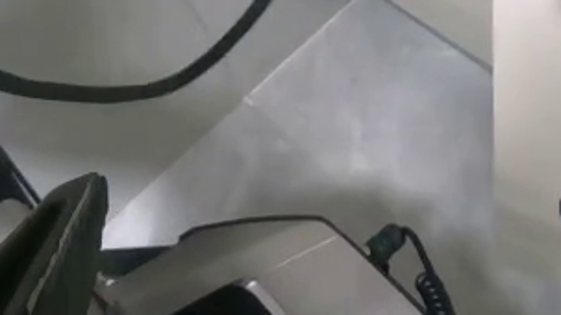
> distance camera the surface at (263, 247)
76.8cm
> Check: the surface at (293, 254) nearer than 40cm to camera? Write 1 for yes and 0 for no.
0
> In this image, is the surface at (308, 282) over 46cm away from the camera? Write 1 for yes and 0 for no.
1
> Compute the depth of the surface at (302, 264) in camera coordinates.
74.4cm
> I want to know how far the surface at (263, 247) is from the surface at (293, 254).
4.1cm
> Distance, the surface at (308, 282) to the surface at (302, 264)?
2.4cm
